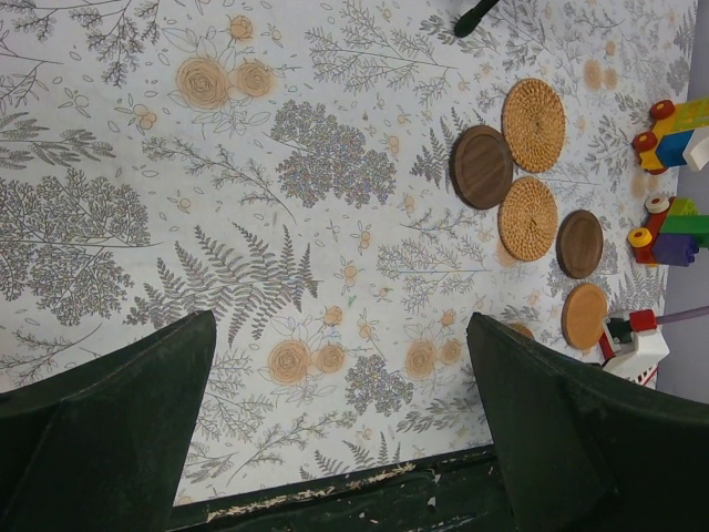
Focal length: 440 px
> Give the distance from the end effector fingertips to the wood coaster at (483, 163). Answer in cm.
37.6
